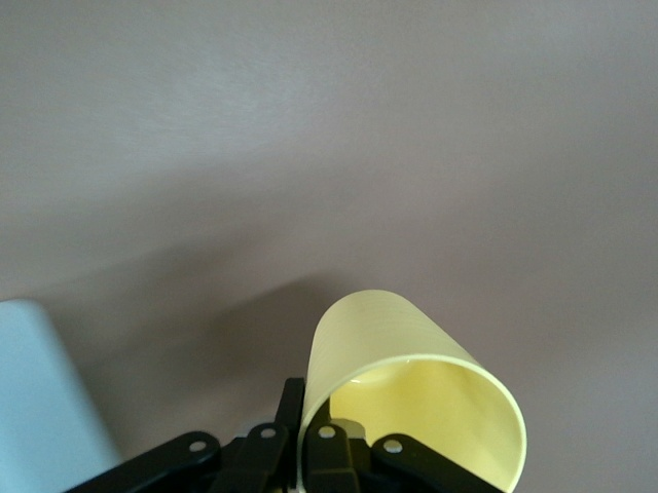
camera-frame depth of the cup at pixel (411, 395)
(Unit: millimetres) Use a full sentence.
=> The distance from the camera to the cup at pixel (411, 395) is 194 millimetres.
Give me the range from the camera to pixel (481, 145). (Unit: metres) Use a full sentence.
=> From the viewpoint of this photo, pixel (481, 145) is 0.285 metres away.
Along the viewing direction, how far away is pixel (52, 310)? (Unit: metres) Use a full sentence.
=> In camera coordinates, pixel (52, 310) has a depth of 0.220 metres.
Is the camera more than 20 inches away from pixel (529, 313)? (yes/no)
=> no
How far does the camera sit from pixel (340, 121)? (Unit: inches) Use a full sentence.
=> Measured from the camera, pixel (340, 121) is 9.8 inches away.
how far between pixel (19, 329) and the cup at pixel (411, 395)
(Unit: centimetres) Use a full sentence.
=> Measured in 3D, the distance from pixel (19, 329) to the cup at pixel (411, 395) is 20.8 centimetres.
